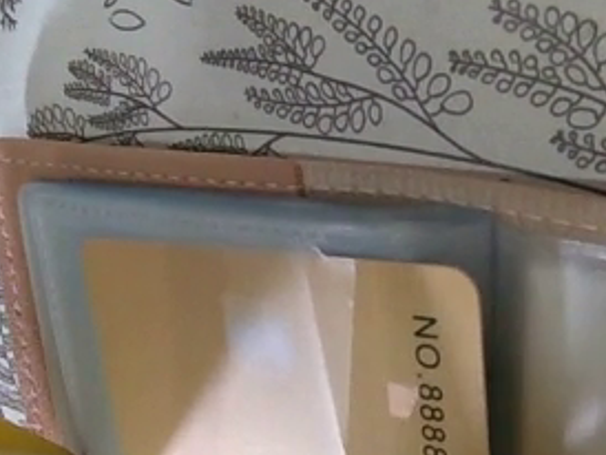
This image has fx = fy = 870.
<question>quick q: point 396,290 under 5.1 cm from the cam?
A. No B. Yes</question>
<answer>A</answer>
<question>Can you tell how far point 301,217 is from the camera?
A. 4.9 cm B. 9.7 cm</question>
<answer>B</answer>
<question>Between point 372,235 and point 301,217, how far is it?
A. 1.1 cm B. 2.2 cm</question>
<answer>A</answer>
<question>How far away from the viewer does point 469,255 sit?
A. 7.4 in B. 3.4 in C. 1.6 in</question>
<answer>B</answer>
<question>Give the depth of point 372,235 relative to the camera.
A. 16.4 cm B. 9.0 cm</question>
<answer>B</answer>
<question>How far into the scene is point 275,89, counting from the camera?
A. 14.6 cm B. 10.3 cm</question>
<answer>B</answer>
